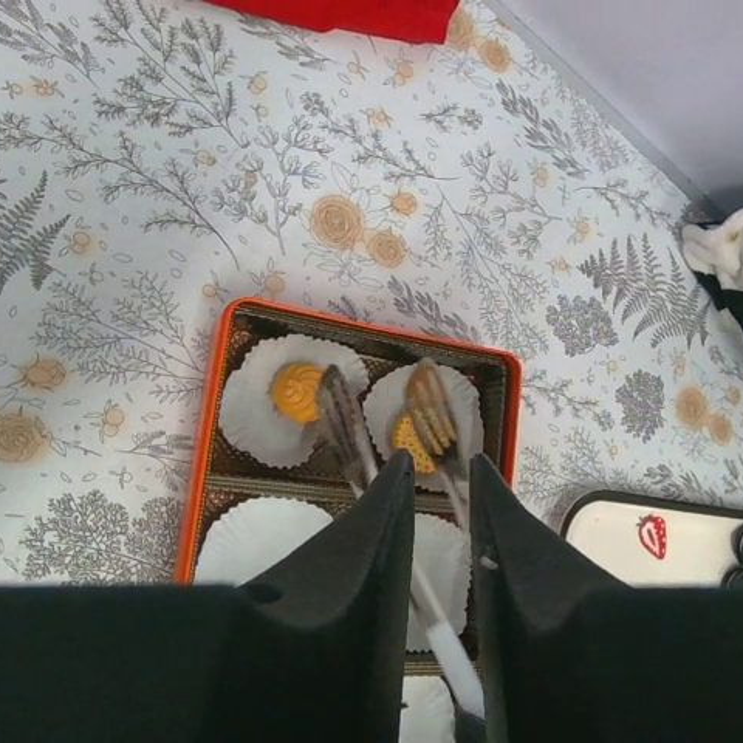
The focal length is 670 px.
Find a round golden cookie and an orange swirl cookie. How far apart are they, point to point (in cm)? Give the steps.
Round golden cookie: pixel (403, 432), depth ≈ 46.3 cm
Orange swirl cookie: pixel (293, 390), depth ≈ 42.5 cm
Gap in the image plane ≈ 7.4 cm
Depth gap = 46.3 - 42.5 = 3.8 cm
Total distance = √(gap in the image plane² + depth gap²) = √(7.4² + 3.8²) = 8.3 cm
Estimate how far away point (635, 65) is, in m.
0.562
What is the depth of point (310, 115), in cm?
47.4
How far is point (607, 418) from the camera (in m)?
0.566
